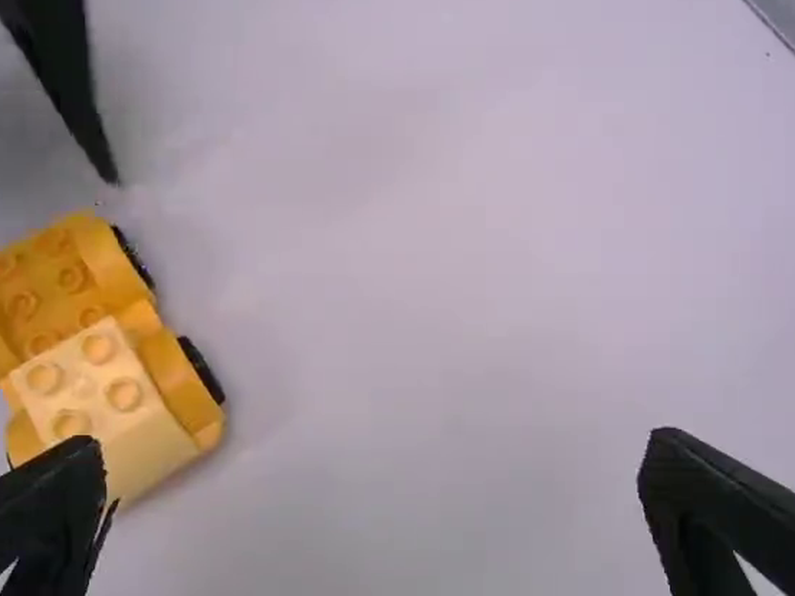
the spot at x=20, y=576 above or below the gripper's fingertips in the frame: below
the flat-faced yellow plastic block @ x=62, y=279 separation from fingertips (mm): 143
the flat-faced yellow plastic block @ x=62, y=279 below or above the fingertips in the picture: above
